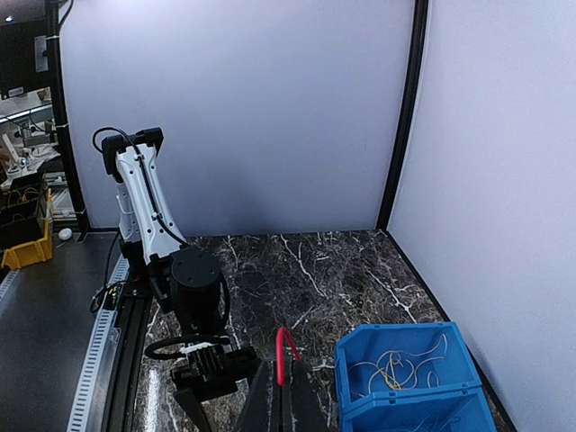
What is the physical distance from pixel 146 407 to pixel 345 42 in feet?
3.158

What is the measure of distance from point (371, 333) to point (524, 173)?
0.430 meters

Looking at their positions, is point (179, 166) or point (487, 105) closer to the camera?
point (487, 105)

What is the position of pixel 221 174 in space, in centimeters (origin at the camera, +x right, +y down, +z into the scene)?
(-16.7, -12.4, 88.2)

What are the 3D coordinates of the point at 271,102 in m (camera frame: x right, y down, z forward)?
(-0.022, -0.311, 0.799)

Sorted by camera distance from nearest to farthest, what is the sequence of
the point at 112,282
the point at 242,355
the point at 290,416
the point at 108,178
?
the point at 290,416 → the point at 242,355 → the point at 112,282 → the point at 108,178

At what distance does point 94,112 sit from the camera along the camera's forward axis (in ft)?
2.372

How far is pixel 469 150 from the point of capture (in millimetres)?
621

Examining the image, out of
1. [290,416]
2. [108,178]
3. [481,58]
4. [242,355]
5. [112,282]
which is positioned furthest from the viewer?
[108,178]

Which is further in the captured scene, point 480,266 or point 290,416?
point 480,266

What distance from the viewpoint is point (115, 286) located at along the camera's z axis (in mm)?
696

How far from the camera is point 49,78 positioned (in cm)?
62.9

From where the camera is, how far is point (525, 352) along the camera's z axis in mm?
435

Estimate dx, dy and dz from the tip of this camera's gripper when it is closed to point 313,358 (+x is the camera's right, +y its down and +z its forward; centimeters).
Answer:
(6.9, 23.5, 48.5)

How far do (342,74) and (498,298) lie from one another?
0.689 m

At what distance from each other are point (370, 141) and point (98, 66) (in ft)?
2.691

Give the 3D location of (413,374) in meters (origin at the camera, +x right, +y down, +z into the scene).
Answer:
(0.273, 0.321, 0.531)

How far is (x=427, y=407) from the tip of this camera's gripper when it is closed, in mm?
464

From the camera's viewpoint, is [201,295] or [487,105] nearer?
[201,295]

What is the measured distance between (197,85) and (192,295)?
2.022 ft

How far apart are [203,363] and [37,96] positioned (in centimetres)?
101.4

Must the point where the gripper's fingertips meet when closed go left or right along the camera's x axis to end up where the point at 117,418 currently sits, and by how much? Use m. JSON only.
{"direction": "left", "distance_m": 0.288}

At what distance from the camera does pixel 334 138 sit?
882 millimetres

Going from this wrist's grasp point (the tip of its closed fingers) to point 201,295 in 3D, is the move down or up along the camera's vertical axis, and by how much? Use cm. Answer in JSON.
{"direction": "down", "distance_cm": 3.4}

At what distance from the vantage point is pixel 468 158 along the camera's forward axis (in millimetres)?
625

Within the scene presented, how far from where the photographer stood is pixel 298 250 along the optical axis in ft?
2.927

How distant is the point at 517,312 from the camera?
1.551 ft
